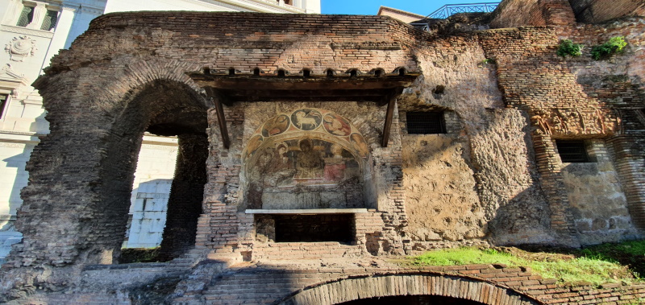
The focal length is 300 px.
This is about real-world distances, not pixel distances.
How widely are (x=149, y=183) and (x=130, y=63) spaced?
31.6ft

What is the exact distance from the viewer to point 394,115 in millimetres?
5922

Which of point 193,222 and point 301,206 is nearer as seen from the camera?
point 301,206

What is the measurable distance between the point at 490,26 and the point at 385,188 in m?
7.52

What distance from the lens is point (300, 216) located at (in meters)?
6.02

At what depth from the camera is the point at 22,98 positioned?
13.9 metres

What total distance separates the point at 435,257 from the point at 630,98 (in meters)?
6.03

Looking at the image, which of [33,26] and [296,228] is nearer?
[296,228]

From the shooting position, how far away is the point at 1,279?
478 centimetres

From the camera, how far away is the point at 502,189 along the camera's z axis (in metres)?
5.87

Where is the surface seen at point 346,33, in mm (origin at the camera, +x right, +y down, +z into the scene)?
(513, -2574, 6527)

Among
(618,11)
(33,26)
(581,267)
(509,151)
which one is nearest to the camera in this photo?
(581,267)

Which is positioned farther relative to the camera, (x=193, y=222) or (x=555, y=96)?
(x=193, y=222)

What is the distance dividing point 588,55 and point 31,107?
2069cm

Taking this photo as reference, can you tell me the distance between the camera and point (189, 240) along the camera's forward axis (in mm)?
8656

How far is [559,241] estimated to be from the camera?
18.2 feet

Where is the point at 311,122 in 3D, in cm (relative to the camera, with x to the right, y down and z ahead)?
(-22, -59, 598)

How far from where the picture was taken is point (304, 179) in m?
6.12

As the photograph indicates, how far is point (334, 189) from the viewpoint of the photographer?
6.09m

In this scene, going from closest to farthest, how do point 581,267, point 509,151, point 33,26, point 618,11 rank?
point 581,267 → point 509,151 → point 618,11 → point 33,26

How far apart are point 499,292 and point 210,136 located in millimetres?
5249

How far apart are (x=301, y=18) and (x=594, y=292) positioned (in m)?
6.84

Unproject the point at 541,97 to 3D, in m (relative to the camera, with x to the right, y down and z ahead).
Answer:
(4.70, -1.18, 6.49)
